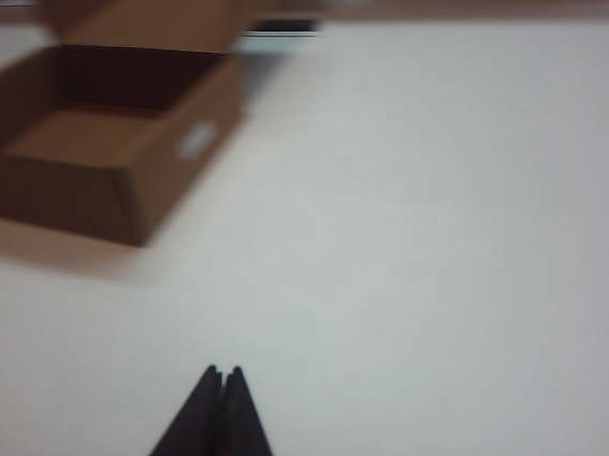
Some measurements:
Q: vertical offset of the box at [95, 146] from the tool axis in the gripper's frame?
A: down by 10.5 cm
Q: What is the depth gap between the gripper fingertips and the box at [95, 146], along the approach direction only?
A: around 32.3 cm
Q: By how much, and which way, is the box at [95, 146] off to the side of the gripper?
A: left by 15.2 cm
